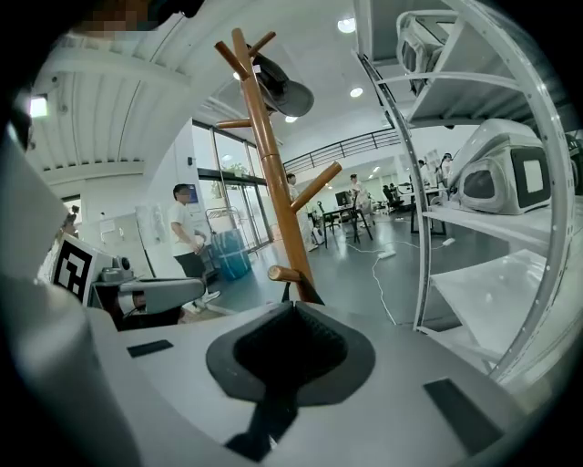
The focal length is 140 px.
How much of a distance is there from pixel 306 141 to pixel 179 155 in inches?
190.39

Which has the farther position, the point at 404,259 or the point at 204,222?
the point at 204,222

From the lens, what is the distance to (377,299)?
103.0cm

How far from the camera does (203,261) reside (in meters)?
2.620

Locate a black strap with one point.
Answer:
(265, 419)

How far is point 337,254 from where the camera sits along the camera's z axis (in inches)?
95.35

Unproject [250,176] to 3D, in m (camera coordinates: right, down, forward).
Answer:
(-1.656, -2.177, 4.841)

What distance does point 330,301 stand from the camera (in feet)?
4.111

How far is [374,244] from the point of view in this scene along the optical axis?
2279 millimetres

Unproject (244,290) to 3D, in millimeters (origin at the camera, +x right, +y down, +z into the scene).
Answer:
(-756, 861, 1957)

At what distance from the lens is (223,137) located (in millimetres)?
3926

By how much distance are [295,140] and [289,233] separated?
6.624 m

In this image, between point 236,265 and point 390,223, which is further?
point 390,223

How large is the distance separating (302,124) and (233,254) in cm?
570.2

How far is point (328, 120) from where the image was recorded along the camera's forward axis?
4649mm

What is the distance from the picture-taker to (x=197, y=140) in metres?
3.027

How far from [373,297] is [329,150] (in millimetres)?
5871

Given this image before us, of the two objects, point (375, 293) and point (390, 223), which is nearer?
point (375, 293)
